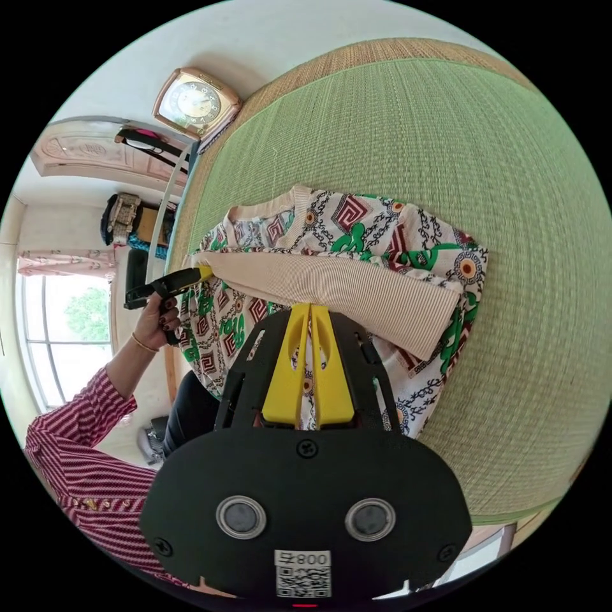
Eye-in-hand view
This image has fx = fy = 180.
In this image, which is closer: the surface at x=418, y=231 or the surface at x=252, y=318?
A) the surface at x=418, y=231
B) the surface at x=252, y=318
=> A
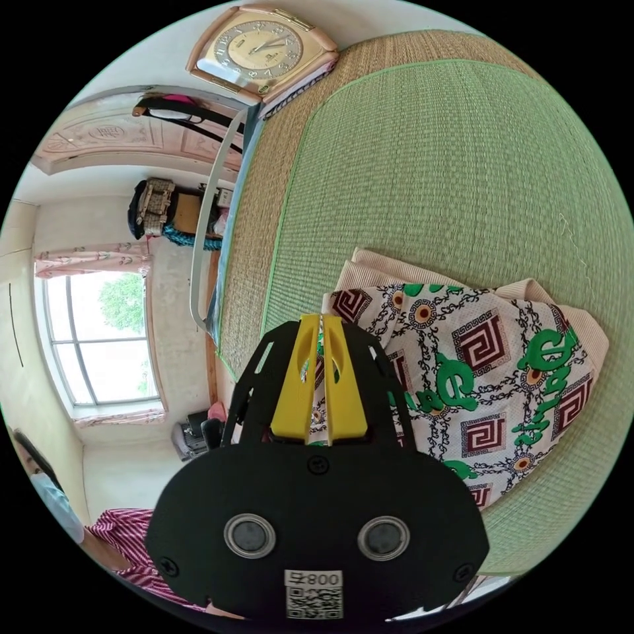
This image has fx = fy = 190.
In this image, which is closer: the surface at x=435, y=229 or the surface at x=233, y=342?
A) the surface at x=233, y=342
B) the surface at x=435, y=229
=> B
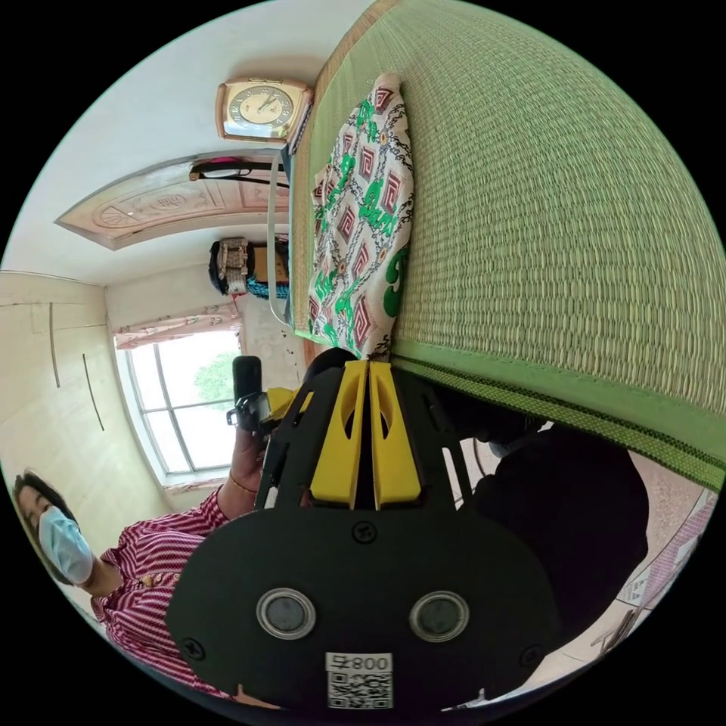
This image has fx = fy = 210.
In this image, which is closer: the surface at x=351, y=275 or the surface at x=459, y=241?
A) the surface at x=459, y=241
B) the surface at x=351, y=275
=> A
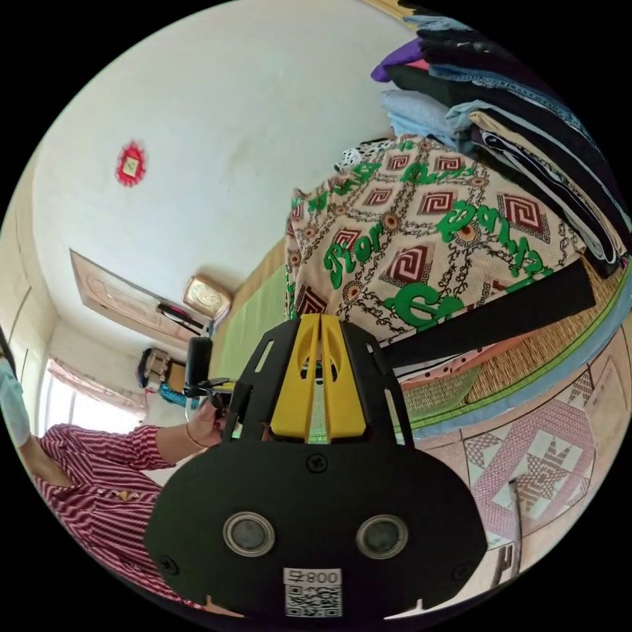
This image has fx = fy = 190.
In this image, which is closer: the surface at x=180, y=349 or the surface at x=236, y=214?
A) the surface at x=180, y=349
B) the surface at x=236, y=214
=> B
